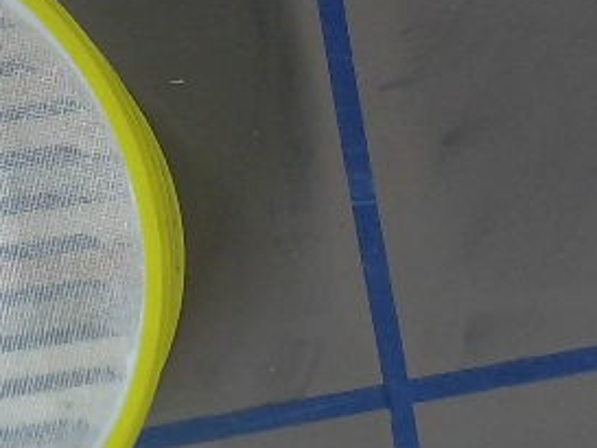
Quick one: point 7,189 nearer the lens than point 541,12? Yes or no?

yes

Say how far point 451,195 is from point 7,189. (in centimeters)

18cm

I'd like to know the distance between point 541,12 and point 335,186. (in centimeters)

10cm

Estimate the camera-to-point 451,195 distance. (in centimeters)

40cm

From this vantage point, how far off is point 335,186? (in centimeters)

39cm

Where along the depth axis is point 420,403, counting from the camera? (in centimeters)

40cm

